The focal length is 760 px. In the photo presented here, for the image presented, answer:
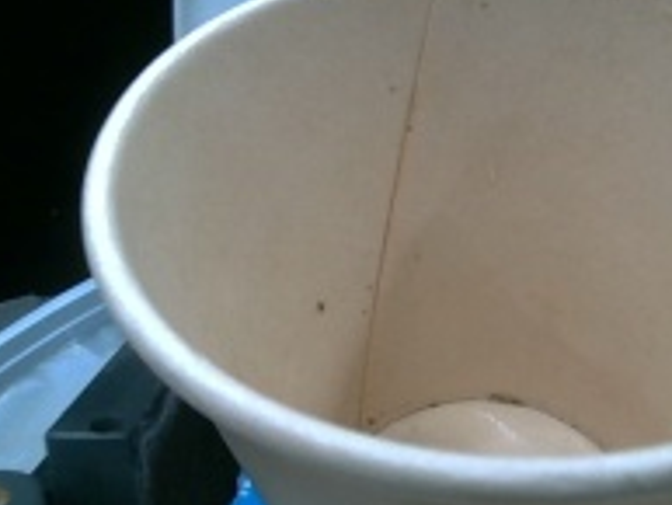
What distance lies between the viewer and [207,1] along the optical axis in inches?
8.68

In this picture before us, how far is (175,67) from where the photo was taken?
7.9 centimetres

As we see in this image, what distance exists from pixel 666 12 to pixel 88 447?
0.253ft

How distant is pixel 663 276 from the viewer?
0.104m

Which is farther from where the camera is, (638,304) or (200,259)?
(638,304)

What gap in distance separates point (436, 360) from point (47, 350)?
132 mm

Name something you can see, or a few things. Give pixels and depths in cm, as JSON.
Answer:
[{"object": "cup", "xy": [530, 297], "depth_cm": 13.4}]

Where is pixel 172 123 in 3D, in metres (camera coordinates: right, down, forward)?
(-0.016, -0.013, 0.079)

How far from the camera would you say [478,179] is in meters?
0.118

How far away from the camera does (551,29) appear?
9.3 centimetres

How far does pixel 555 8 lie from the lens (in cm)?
9.2

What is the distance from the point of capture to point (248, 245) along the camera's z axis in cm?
9.4

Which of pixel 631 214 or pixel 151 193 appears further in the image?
pixel 631 214

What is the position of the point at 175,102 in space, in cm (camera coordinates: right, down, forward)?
(-1.6, -1.5, 7.9)

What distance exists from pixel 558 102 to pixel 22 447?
0.188m

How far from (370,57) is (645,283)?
52mm

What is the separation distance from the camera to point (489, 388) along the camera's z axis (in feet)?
0.506

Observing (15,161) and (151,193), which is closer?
(151,193)
